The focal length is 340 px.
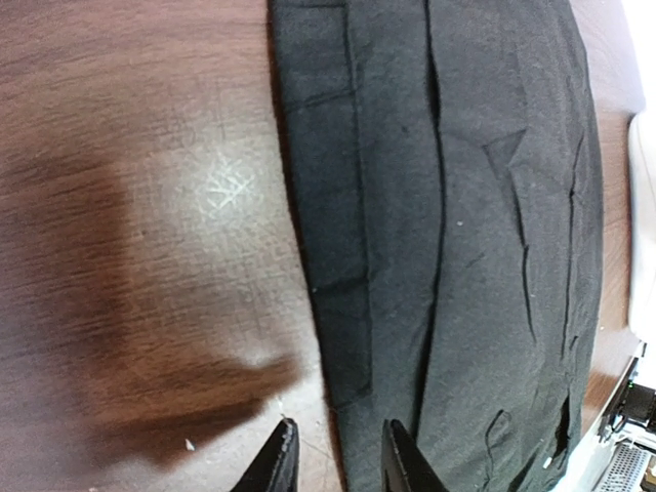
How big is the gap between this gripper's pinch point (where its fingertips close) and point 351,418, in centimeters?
2.3

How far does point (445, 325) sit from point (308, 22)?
0.12m

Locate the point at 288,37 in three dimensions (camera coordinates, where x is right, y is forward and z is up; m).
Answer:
(-0.014, 0.088, 0.065)

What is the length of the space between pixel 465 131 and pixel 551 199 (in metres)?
0.09

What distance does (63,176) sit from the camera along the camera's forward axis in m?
0.07

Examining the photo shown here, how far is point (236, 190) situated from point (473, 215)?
0.288 ft

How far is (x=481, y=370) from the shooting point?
0.14 metres

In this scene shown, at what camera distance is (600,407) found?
0.36 m

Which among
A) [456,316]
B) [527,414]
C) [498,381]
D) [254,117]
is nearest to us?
[254,117]

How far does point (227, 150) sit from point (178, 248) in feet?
0.10

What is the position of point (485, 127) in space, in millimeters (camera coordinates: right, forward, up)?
(61, 126, 53)

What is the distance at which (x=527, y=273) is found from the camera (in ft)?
0.51

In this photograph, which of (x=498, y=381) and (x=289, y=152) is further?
(x=498, y=381)

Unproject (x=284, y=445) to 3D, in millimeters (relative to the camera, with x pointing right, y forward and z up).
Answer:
(-13, 76, -46)

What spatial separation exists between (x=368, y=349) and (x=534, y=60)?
0.18 meters

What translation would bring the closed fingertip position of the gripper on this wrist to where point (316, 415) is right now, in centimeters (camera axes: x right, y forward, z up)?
(-0.8, 2.0, -0.3)

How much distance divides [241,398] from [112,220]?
64 millimetres

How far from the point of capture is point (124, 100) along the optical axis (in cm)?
7.2

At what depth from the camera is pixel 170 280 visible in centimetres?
8.4

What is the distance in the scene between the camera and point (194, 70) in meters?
0.08

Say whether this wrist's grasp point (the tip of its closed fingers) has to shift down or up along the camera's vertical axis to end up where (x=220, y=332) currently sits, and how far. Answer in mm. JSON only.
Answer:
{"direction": "up", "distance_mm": 31}

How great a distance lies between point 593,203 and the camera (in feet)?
0.70

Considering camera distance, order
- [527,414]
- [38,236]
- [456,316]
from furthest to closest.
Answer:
[527,414] > [456,316] > [38,236]

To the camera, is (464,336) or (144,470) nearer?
(144,470)

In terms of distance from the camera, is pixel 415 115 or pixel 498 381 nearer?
pixel 415 115

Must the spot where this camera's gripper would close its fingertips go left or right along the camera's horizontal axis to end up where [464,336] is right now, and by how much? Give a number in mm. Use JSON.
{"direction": "right", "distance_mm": 52}

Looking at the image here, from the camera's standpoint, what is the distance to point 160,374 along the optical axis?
85 mm
